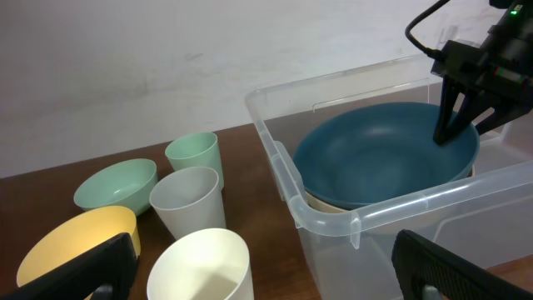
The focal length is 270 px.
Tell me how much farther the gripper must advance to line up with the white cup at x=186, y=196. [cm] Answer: The white cup at x=186, y=196 is 20.3cm ahead.
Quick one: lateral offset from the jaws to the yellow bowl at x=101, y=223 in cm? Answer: For the yellow bowl at x=101, y=223: 21.1cm left.
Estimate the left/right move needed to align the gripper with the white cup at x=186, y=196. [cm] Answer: Just about 10.0cm left.
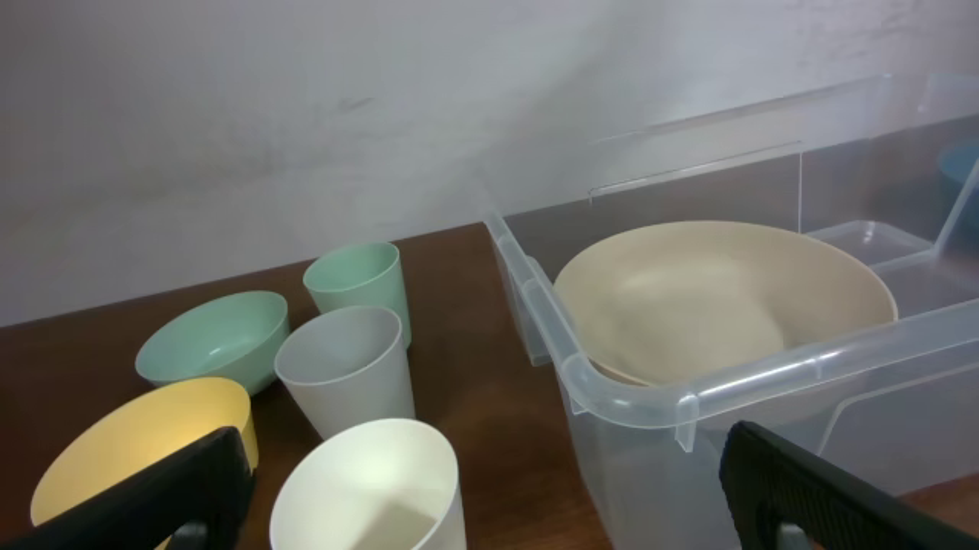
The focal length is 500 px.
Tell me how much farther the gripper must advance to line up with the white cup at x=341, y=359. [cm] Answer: The white cup at x=341, y=359 is 20.3cm ahead.
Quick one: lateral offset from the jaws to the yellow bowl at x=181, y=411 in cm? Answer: For the yellow bowl at x=181, y=411: 21.4cm left.
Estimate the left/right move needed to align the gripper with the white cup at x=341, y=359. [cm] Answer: Just about 10.0cm left.
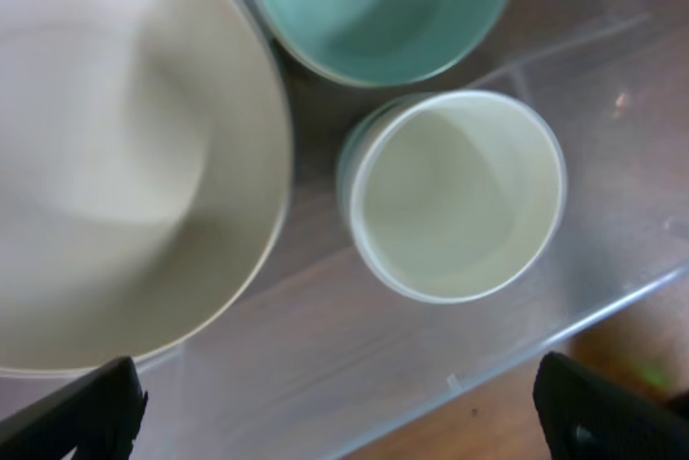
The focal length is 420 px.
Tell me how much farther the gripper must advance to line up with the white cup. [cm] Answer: The white cup is 13.5cm ahead.
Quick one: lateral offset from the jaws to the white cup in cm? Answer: For the white cup: 5.6cm right.
